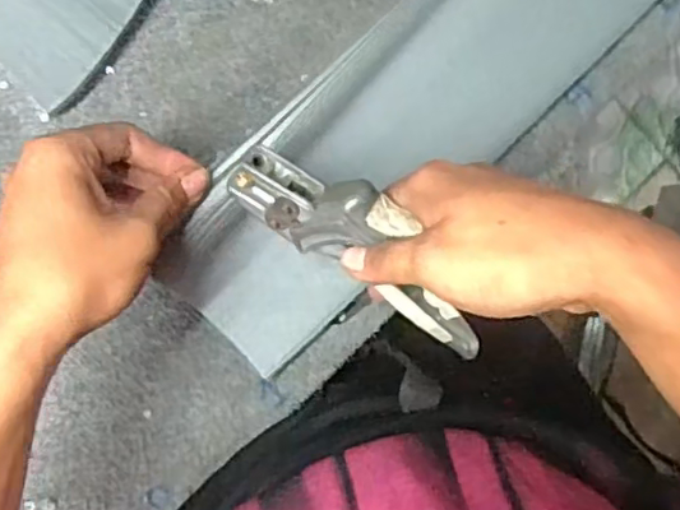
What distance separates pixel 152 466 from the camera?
0.510 meters

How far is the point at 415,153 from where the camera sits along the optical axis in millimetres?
506

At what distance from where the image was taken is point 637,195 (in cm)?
154.8

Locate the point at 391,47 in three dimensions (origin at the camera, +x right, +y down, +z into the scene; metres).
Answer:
(0.032, -0.132, 0.484)

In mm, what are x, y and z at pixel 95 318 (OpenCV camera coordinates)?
(-112, 28, 351)

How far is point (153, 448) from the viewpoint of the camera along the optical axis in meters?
0.510

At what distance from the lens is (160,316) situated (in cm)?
50.3

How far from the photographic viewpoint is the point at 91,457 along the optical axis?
1.651 feet

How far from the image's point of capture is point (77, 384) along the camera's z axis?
1.638 feet

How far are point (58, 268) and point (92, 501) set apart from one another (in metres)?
0.229

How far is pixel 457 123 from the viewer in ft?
1.684

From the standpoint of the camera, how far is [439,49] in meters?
0.498

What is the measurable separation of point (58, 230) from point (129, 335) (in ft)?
0.552

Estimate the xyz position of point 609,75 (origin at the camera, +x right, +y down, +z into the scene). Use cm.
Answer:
(19.1, -12.8, 54.3)

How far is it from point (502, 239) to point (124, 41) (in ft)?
0.965

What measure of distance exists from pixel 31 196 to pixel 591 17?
1.269ft
